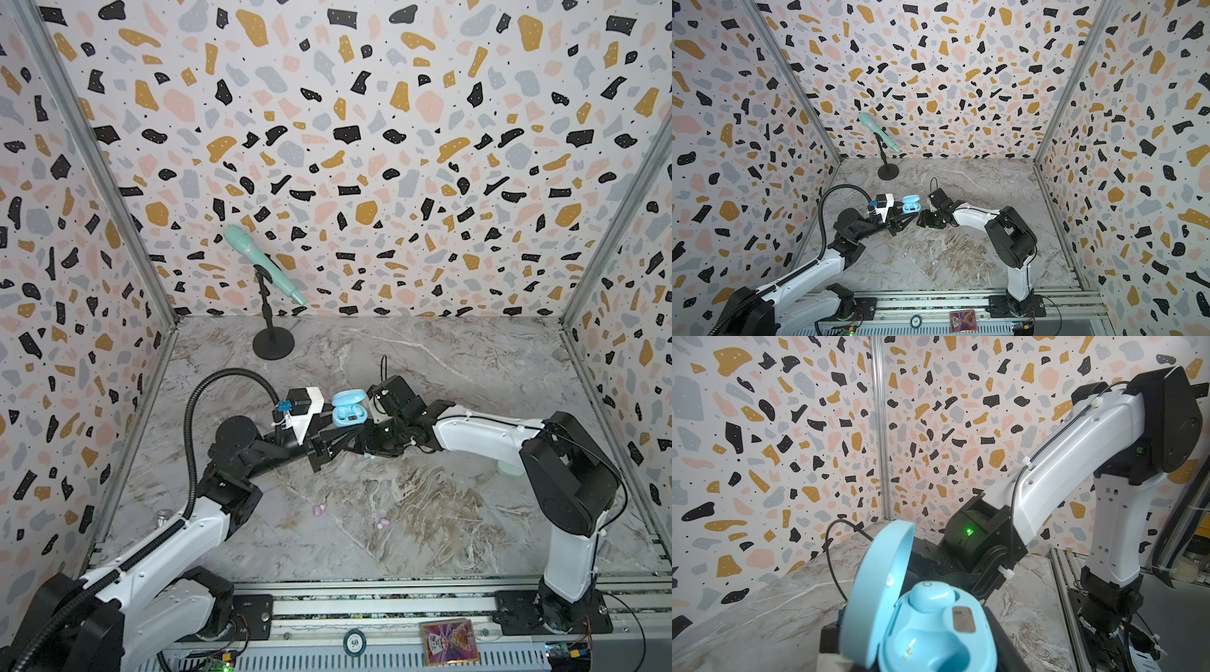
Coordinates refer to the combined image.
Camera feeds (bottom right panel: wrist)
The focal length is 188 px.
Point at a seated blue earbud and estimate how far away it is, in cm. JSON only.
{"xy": [930, 594], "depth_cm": 8.2}
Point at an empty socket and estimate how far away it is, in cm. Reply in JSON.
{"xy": [928, 641], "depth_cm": 6.8}
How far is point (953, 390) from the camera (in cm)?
67.1
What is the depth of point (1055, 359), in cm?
55.3
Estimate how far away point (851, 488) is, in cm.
72.3
